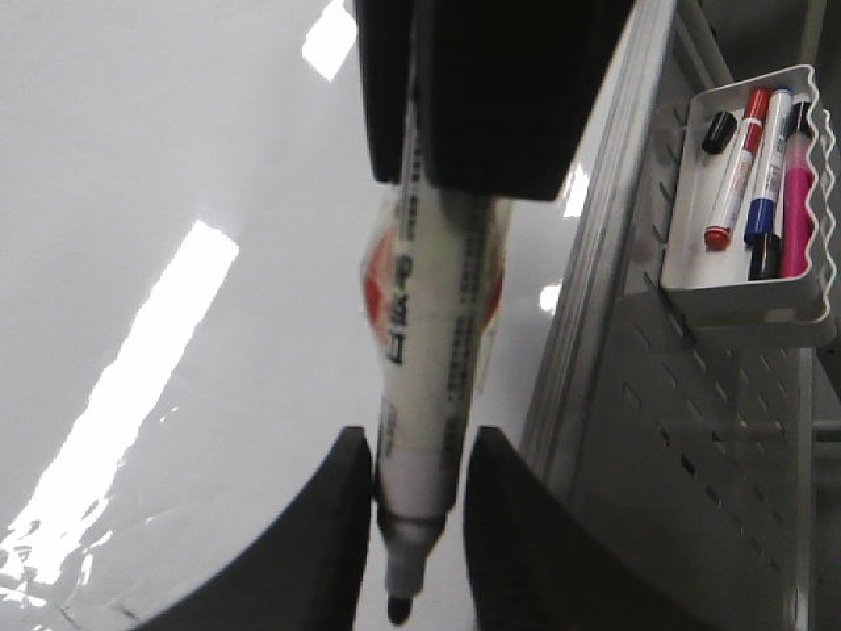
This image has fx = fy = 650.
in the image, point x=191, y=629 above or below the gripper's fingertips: below
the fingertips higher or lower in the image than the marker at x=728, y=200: lower
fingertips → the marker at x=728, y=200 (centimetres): 41.7
